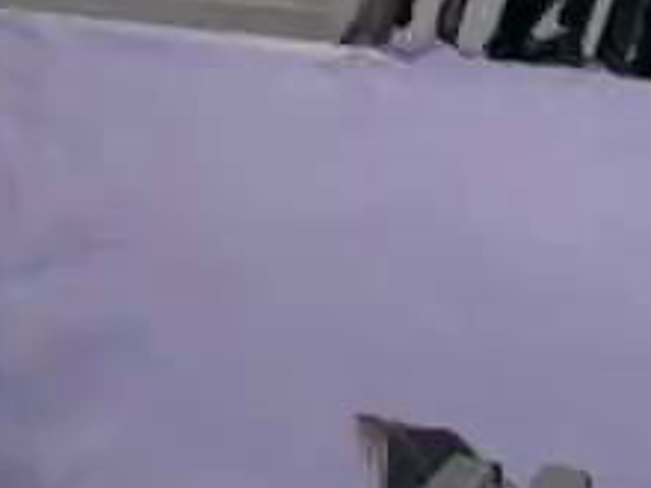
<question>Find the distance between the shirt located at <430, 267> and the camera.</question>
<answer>384 millimeters</answer>
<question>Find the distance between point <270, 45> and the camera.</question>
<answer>630 millimeters</answer>
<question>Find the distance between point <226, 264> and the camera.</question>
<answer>344 millimeters</answer>
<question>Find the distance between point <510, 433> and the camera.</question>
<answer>295 millimeters</answer>
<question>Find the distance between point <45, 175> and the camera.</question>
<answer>372 millimeters</answer>
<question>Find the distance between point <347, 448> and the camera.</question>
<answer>268 millimeters</answer>
